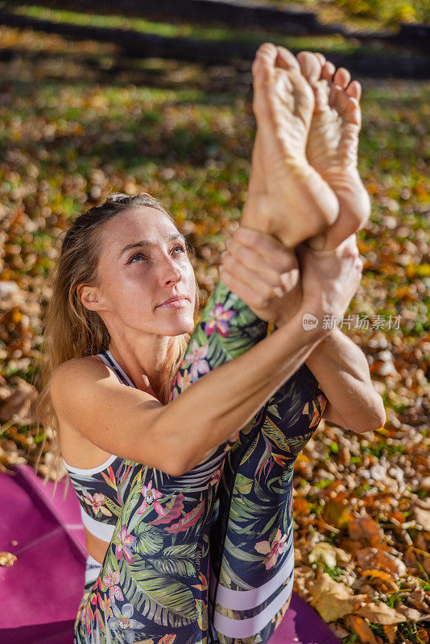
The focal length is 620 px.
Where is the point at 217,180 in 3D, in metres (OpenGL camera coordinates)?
(0.03, 1.27, -5.59)

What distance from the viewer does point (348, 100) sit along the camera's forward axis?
4.04 feet

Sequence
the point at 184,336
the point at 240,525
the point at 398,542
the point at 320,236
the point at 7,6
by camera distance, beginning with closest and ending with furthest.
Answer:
1. the point at 320,236
2. the point at 240,525
3. the point at 184,336
4. the point at 398,542
5. the point at 7,6

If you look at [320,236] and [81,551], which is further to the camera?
[81,551]

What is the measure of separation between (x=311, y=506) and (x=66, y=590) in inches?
43.1

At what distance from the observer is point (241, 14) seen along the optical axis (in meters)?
9.88

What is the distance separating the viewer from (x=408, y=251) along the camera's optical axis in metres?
4.80

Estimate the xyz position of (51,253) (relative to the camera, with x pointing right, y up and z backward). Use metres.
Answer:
(-1.11, 0.47, -4.23)

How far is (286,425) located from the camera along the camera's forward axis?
1.50 metres

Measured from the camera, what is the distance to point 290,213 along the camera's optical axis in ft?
3.64

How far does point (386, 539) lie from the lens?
2.55m

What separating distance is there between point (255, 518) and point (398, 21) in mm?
9932

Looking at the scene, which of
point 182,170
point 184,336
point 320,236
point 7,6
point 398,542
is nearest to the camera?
point 320,236

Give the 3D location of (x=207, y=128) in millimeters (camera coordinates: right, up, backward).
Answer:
(-81, 2051, -6582)

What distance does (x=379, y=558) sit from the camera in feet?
7.99

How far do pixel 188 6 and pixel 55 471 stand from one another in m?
8.82

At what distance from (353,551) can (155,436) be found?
62.0 inches

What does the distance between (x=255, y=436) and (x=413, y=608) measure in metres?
1.17

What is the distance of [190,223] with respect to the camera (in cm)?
486

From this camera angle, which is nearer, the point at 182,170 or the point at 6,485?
the point at 6,485

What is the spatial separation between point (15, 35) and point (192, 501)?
8.73 m

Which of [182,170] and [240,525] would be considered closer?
[240,525]

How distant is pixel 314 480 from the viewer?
9.43 feet
